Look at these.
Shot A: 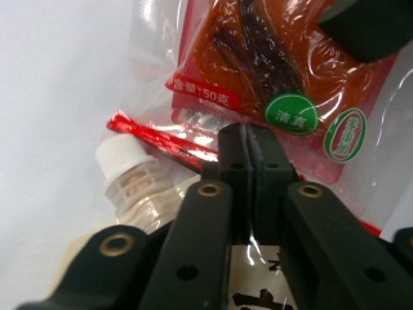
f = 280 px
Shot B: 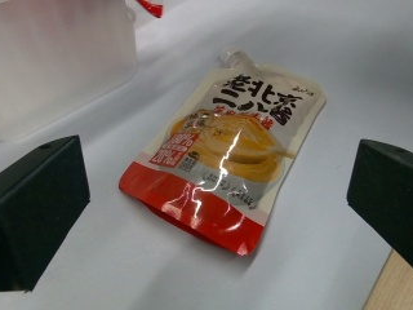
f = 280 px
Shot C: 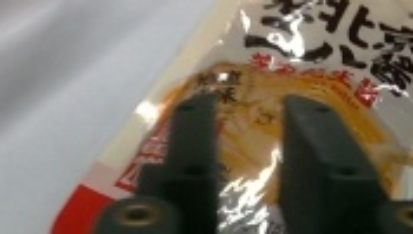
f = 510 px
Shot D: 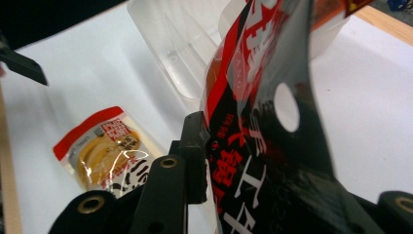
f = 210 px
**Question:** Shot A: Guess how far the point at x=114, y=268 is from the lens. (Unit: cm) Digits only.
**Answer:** 5.5

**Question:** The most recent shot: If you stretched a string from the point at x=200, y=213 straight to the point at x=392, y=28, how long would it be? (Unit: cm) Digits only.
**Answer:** 37.8

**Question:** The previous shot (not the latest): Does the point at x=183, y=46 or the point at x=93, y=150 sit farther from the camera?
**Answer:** point at x=183, y=46

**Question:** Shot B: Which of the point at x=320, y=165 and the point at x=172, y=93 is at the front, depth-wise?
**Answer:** point at x=320, y=165

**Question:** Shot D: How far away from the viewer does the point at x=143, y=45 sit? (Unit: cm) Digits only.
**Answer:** 33.4

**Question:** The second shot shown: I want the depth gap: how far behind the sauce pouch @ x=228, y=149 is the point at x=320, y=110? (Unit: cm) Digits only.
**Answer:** 4.9

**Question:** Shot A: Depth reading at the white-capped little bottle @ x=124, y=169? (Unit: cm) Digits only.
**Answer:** 9.3

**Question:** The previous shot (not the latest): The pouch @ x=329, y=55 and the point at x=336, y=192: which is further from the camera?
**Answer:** pouch @ x=329, y=55

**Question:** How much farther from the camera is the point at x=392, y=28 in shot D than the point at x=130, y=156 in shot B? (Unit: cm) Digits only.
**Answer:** 12.1

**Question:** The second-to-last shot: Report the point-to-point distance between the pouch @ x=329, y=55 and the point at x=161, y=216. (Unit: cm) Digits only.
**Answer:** 11.5

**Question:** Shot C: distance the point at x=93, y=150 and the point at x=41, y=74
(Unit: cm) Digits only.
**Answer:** 3.9

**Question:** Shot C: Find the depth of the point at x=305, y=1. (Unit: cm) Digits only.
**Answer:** 18.8

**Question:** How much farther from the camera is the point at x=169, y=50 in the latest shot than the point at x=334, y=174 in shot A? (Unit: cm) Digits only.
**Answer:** 21.5

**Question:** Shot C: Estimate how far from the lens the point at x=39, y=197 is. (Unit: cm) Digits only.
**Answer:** 15.5

